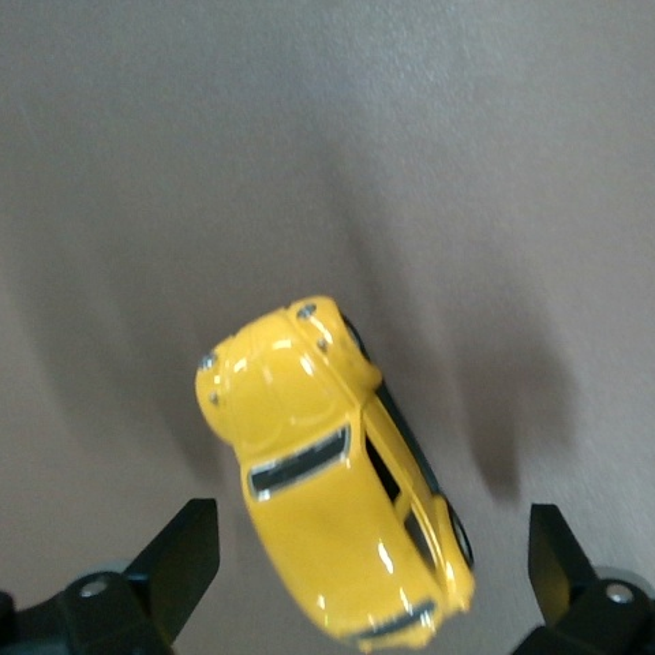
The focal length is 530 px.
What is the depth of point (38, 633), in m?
0.100
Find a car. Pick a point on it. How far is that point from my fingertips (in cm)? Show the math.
Where the fingertips would meet: pixel (374, 533), depth ≈ 16.4 cm
Car: pixel (363, 535), depth ≈ 13.3 cm
Forward = object depth - fingertip depth = 13.3 - 16.4 = -3.1 cm
Right of the fingertips ≈ -0.1 cm
Down from the fingertips ≈ -1.1 cm
Distance = sqrt(forward^2 + right^2 + down^2) = sqrt((-3.1)^2 + (-0.1)^2 + (-1.1)^2) = 3.3 cm
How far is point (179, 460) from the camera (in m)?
0.164
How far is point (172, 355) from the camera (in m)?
0.159
